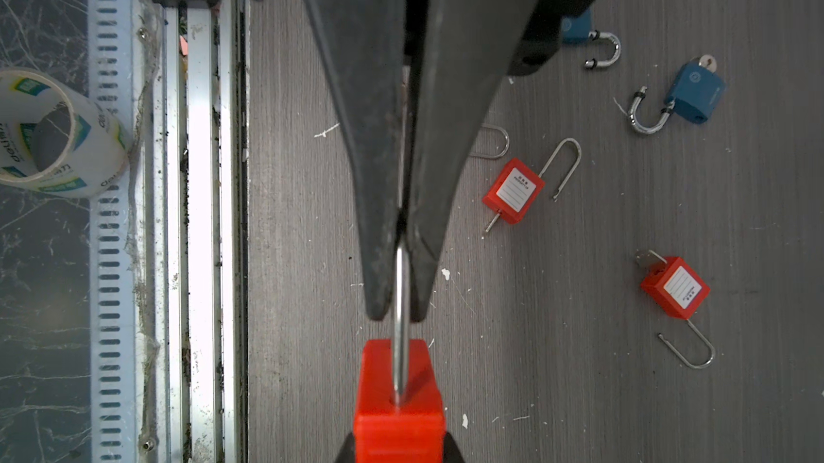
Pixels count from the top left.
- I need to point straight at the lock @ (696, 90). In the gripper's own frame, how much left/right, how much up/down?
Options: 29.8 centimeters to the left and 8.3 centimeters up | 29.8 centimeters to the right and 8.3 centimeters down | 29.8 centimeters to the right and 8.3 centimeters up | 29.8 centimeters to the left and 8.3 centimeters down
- 29.8 centimeters to the right and 8.3 centimeters up
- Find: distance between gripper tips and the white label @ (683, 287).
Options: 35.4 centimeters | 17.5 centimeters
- 35.4 centimeters
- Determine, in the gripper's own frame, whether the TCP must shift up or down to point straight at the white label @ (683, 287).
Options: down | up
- down
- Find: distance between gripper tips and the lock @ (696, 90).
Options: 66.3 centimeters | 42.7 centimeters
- 42.7 centimeters
